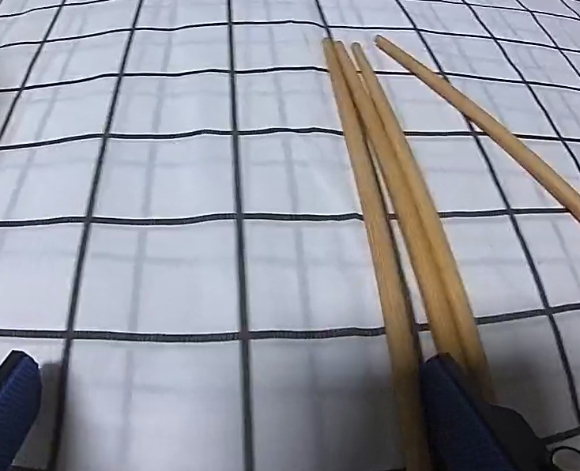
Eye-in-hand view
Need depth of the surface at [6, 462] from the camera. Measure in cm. 8.0cm
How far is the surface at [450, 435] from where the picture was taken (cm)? 9.7cm
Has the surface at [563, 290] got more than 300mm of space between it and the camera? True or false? False
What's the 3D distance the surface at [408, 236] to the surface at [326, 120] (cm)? 5.8cm
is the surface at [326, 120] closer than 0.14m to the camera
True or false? False
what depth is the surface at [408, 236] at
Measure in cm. 14.2cm
